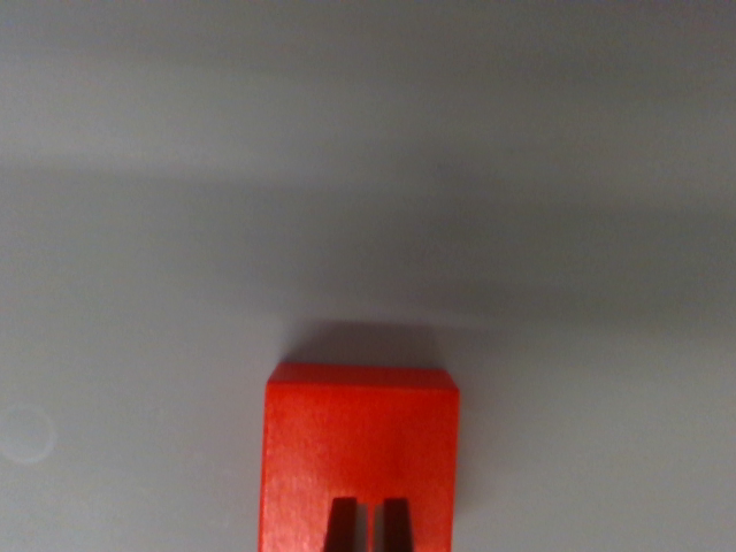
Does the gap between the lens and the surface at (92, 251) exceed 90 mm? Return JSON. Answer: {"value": true}
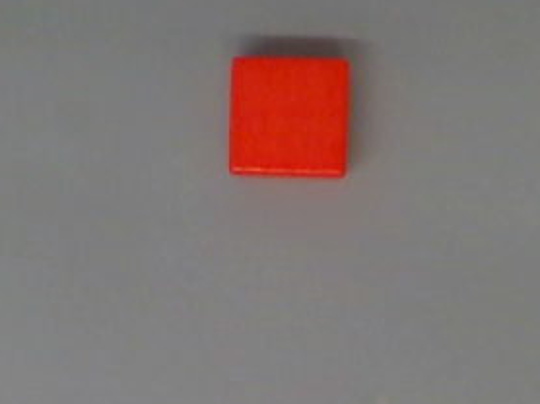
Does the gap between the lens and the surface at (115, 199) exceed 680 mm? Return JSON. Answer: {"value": false}
